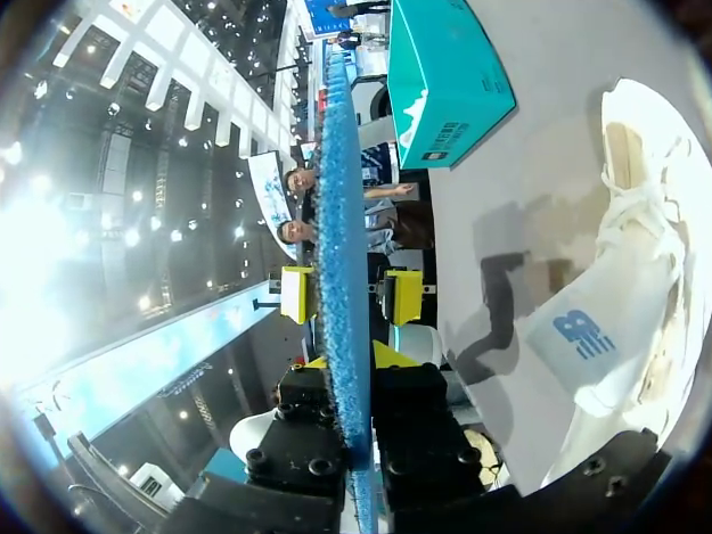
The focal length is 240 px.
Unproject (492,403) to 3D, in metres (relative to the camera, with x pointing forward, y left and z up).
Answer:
(0.387, -0.282, -0.292)

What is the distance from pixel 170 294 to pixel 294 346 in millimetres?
3656

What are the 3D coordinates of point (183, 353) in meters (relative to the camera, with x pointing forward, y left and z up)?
(4.017, 3.727, -1.919)

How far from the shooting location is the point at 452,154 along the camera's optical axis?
1.556ft

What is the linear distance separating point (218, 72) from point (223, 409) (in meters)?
9.014

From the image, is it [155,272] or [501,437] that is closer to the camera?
[501,437]

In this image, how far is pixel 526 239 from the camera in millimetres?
287

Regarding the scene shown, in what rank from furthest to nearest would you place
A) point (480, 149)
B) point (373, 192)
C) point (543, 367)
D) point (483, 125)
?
point (373, 192) > point (480, 149) > point (483, 125) > point (543, 367)

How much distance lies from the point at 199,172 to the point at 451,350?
616.0cm

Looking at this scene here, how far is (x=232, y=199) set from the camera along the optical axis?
18.782 ft

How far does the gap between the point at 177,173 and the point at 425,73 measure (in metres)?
5.817

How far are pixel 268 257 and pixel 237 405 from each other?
450.6cm

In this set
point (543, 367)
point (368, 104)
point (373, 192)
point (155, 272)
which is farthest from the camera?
point (155, 272)

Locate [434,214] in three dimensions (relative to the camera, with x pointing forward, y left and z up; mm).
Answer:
(843, -289, 192)

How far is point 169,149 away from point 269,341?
5.654 metres

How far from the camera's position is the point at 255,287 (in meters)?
6.558

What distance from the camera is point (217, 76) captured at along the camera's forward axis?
13.688 feet

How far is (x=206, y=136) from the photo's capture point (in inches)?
180.49

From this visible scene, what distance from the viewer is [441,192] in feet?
2.342

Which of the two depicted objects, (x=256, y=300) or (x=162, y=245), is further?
(x=256, y=300)

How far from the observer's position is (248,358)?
19.814 feet

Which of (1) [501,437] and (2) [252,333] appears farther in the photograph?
(2) [252,333]

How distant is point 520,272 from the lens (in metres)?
0.315
